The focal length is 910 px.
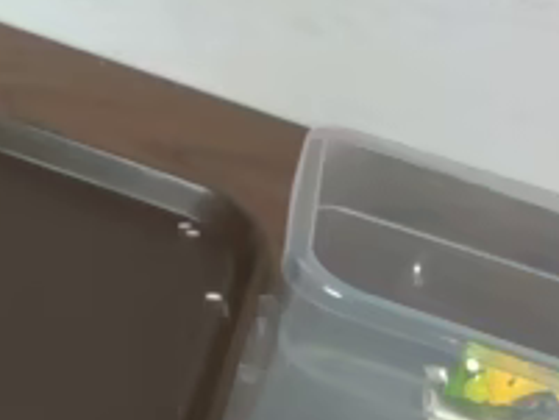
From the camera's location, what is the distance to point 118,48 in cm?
61.6

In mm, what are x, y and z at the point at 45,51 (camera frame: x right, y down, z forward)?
(-161, -110, 604)

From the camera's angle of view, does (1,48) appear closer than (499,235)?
No

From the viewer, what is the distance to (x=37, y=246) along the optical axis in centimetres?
41.3

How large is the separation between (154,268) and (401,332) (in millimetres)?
187

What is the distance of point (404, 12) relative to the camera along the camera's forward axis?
57.7cm

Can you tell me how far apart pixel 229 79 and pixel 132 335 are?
0.271 metres

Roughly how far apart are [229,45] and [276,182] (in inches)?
4.57

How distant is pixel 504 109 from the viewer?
0.595 metres

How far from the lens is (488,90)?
59.1cm

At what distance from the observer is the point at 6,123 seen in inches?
18.83

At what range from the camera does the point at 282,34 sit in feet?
1.948

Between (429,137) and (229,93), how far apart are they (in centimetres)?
13.4

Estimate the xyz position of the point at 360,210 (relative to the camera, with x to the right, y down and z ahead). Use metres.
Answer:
(0.031, 0.000, 0.385)

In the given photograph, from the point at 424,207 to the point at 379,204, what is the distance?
0.018 meters

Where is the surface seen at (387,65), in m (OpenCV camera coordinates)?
(0.066, -0.093, 0.593)

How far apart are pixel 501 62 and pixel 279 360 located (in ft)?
1.158

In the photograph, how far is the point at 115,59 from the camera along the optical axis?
61.9 centimetres

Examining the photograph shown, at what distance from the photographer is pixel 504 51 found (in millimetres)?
580
